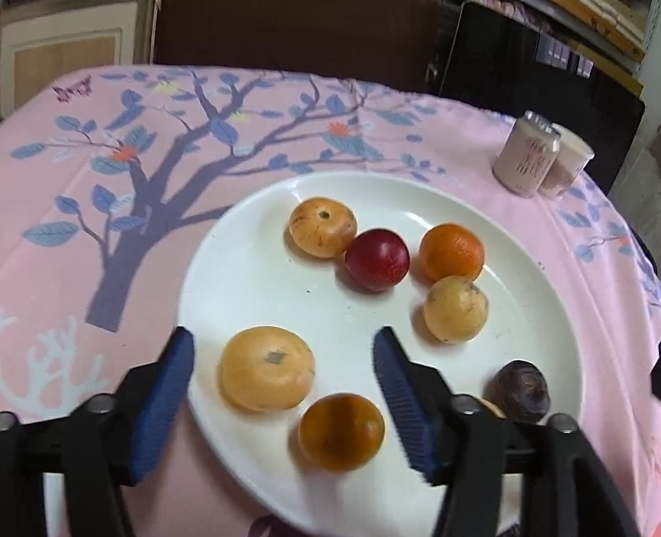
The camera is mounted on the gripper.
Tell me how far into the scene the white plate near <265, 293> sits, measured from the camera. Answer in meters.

~0.211 meters

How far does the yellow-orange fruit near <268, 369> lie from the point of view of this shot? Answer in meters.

~0.148 meters

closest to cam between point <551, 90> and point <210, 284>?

point <210, 284>

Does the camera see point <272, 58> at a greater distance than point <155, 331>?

yes

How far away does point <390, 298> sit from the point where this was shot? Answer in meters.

~0.234 meters

